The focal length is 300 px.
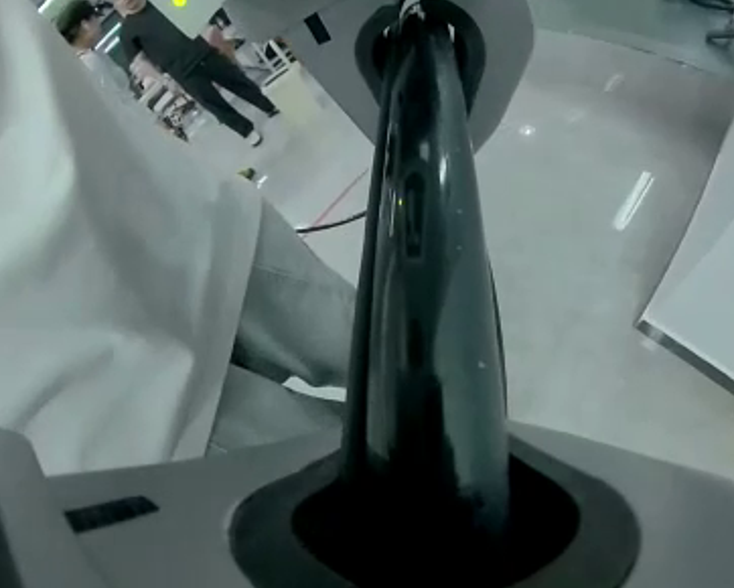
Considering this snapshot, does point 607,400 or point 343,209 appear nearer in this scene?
point 607,400

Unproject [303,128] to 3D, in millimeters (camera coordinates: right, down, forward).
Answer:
(-516, -1205, 2147)

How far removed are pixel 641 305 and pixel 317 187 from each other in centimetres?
165.6

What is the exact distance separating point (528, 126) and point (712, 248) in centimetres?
96.1

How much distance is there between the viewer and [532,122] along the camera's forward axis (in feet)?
3.855

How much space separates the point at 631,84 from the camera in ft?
2.802

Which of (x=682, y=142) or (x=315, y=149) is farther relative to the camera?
(x=315, y=149)

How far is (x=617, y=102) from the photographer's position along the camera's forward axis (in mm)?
974

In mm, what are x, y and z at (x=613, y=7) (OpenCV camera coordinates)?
(1194, -1522, 870)

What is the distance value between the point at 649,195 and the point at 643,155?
220mm

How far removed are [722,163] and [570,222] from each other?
0.647 meters

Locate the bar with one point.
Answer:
(422, 280)

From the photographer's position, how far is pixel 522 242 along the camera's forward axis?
1.014 metres

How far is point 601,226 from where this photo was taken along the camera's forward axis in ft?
2.861

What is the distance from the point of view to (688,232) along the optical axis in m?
0.623

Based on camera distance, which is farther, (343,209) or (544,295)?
(343,209)

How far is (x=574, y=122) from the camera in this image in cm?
105.8

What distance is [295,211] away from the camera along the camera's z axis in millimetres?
1731
